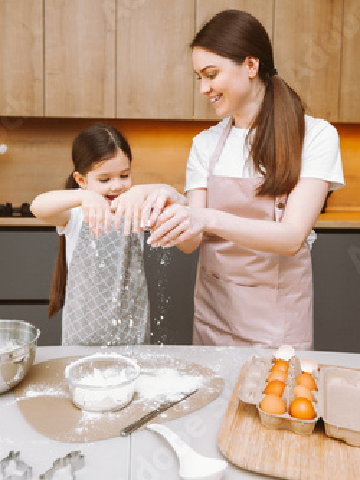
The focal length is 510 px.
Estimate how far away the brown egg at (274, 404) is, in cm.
77.9
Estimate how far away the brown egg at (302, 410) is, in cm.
76.3
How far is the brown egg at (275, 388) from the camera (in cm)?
83.4
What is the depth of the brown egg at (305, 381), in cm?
87.2
